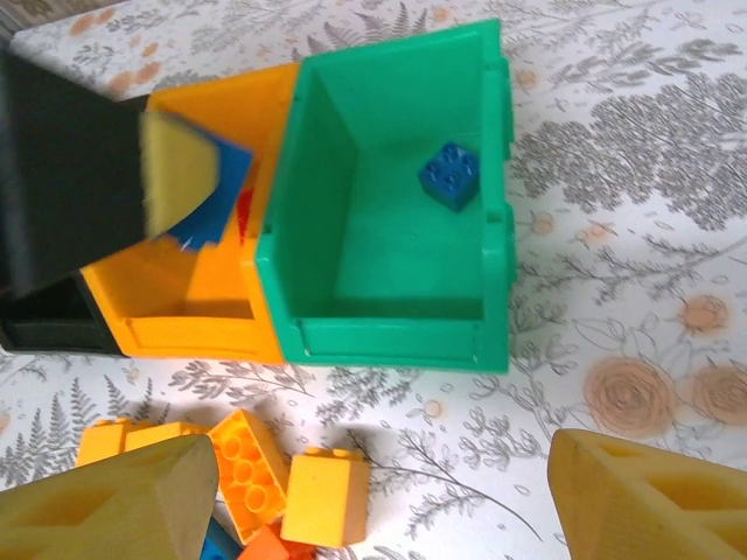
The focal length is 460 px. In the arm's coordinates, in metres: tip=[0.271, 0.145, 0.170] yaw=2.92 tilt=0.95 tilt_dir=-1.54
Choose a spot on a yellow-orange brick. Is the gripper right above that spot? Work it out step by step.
Yellow-orange brick: pixel (325, 499)
Where the gripper would land: (487, 485)
Gap right in the picture ≈ -0.074 m
Gap up in the picture ≈ -0.005 m
Picture right, in the arm's axes = (cos(yaw), sin(yaw)) = (cos(2.92), sin(2.92)) = (-0.976, 0.220)
Picture up, in the arm's axes = (-sin(yaw), cos(yaw)) = (-0.220, -0.976)
Move = gap right · picture right + gap up · picture up = -0.074 · (-0.976, 0.220) + (-0.005) · (-0.220, -0.976) = (0.073, -0.011) m
New position = tip + move = (0.271, 0.145) + (0.073, -0.011) = (0.344, 0.134) m
Length of the move = √(0.073² + (-0.011)²) = 0.074 m
Lined up (within 0.02 m)? 0.074 ≥ 0.02, so no
